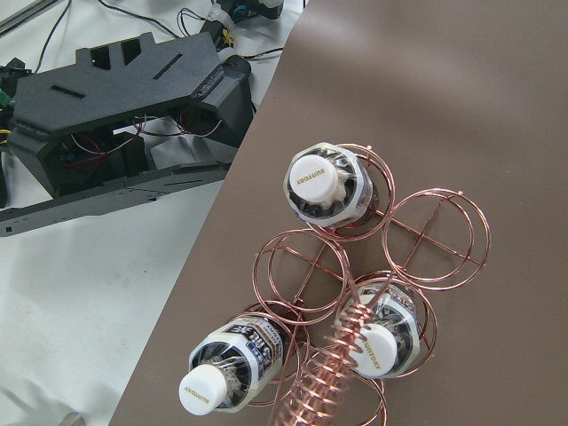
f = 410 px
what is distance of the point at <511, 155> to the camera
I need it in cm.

44.5 centimeters

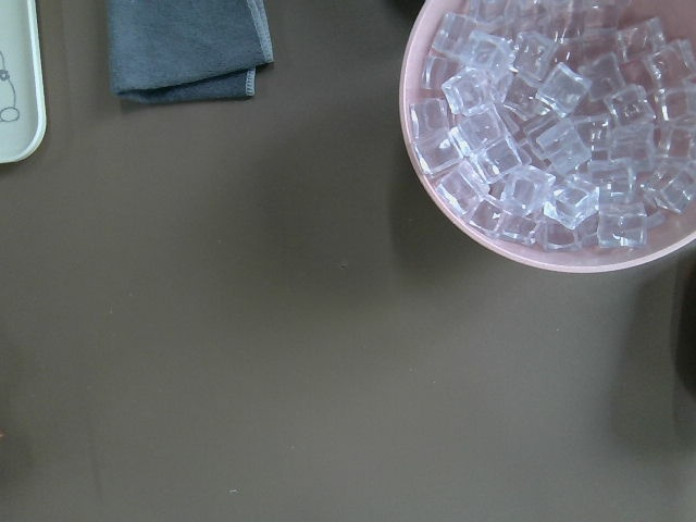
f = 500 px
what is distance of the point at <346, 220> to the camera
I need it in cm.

39.2 centimeters

